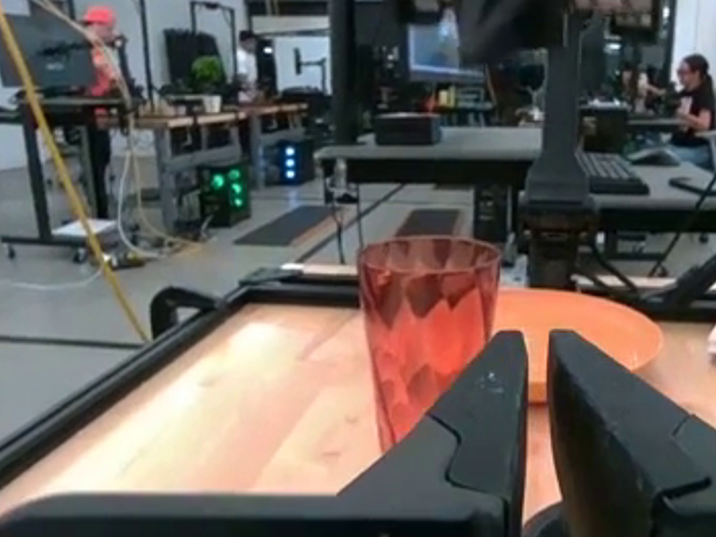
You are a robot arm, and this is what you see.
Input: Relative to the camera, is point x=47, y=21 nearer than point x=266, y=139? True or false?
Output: True
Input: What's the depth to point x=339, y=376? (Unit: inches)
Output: 24.1
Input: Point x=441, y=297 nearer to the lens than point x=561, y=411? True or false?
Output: False
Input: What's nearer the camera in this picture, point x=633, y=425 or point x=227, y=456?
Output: point x=633, y=425
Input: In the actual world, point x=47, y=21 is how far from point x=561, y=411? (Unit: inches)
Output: 195.0
